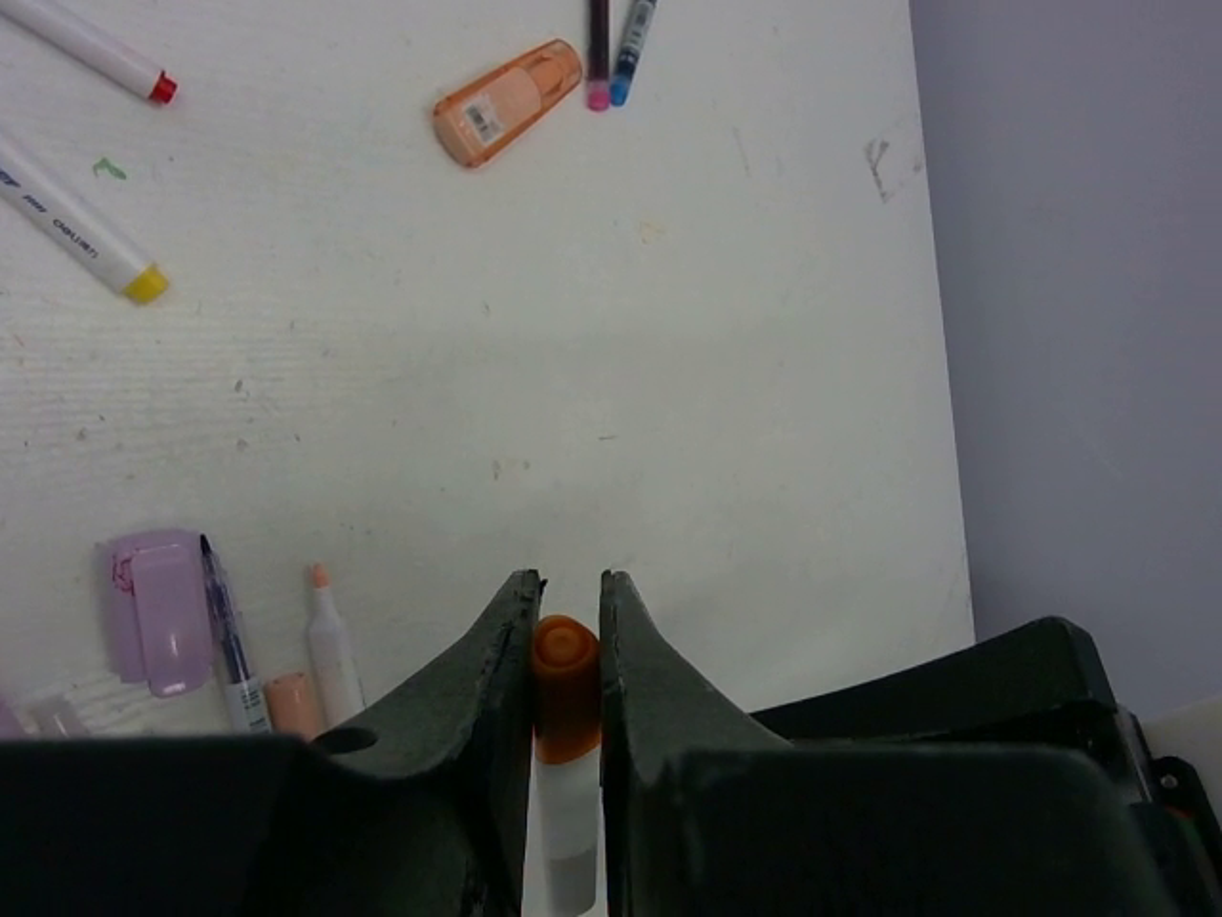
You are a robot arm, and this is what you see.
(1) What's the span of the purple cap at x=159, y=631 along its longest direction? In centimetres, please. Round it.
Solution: 4
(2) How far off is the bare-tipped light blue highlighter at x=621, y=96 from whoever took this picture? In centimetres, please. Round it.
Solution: 35
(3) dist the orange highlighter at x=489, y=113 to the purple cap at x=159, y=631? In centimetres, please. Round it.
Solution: 22
